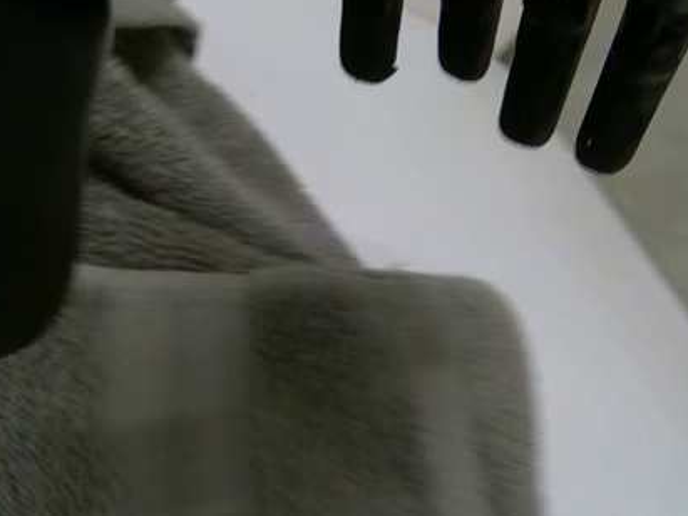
For this image, determine the depth of the spot at pixel (652,285).
~23.7 inches

Could you estimate how far the spot at pixel (662,433) is from the camera?
~16.9 inches

The spot at pixel (643,381) — depth?
~18.3 inches

Which of the two, the spot at pixel (667,287) or the spot at pixel (568,300), is further from the camera?
the spot at pixel (667,287)

What's the distance to the spot at pixel (327,39) from the camera position?
~22.3 inches

Say the depth of the spot at pixel (672,334).
~21.7 inches

